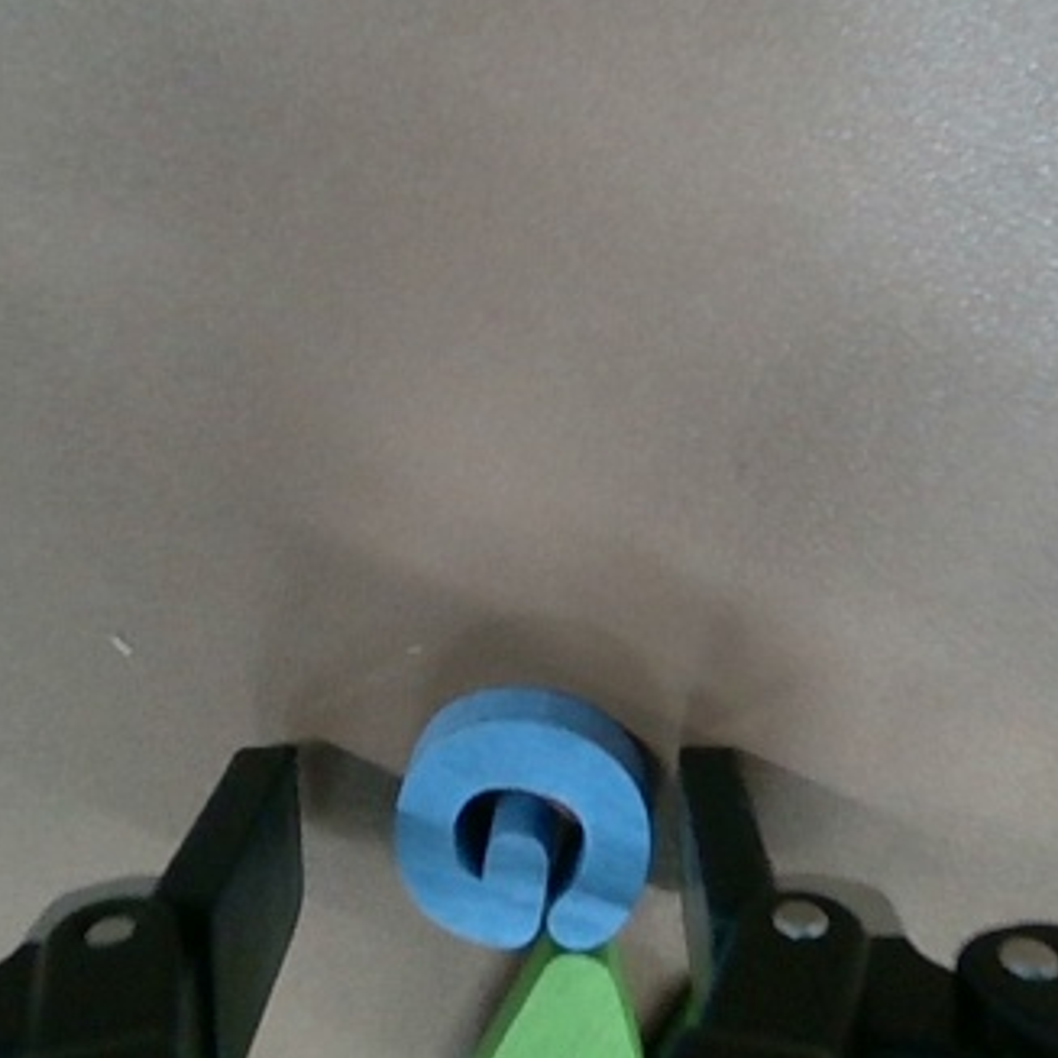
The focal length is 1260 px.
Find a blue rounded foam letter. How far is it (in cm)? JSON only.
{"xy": [525, 797], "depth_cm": 15.0}
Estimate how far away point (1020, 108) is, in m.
0.133
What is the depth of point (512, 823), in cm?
14.7
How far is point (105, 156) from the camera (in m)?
0.142
